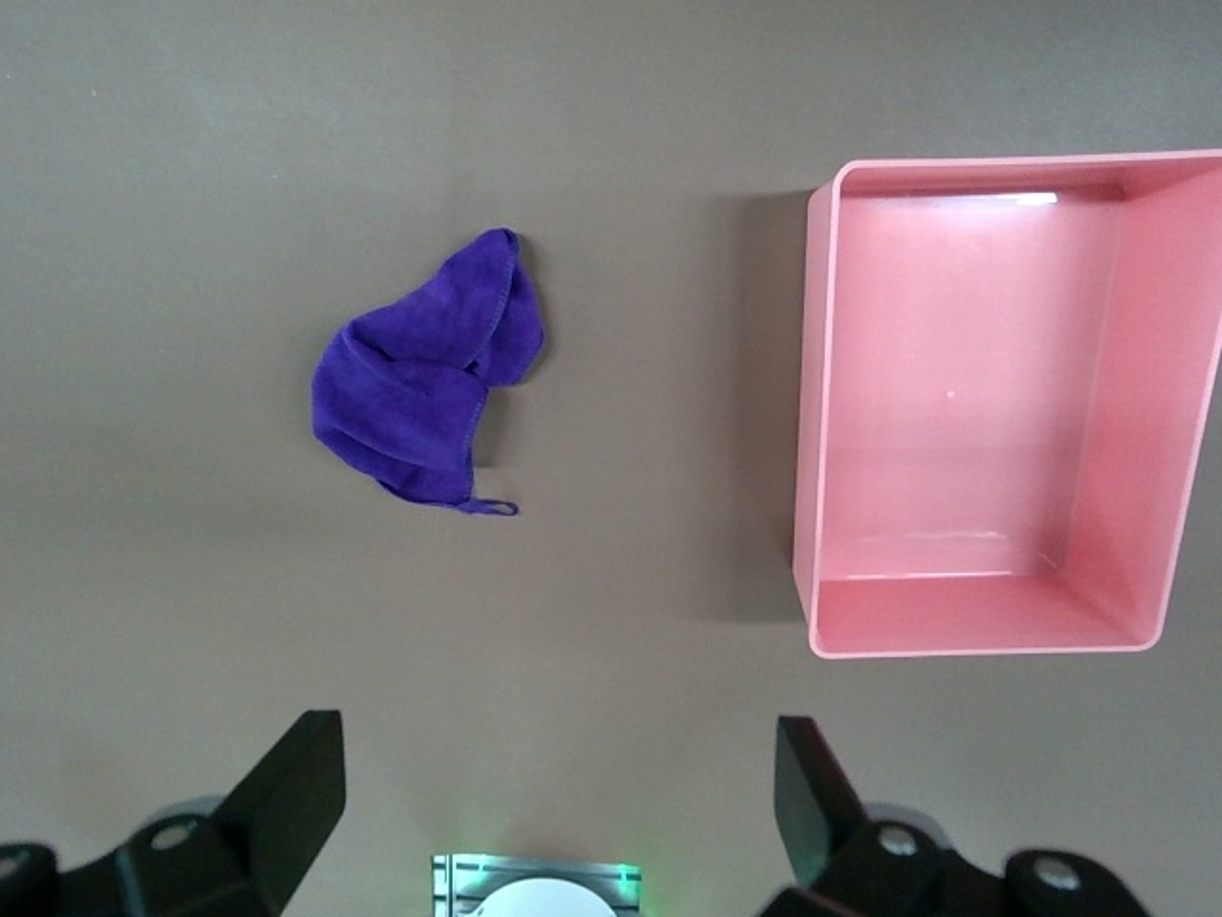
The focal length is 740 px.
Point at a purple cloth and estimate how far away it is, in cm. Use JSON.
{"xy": [405, 373], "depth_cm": 50.1}
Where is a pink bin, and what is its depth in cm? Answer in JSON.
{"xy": [1012, 335], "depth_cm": 54.1}
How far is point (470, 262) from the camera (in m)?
0.505
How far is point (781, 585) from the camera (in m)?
0.607
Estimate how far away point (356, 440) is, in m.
0.519
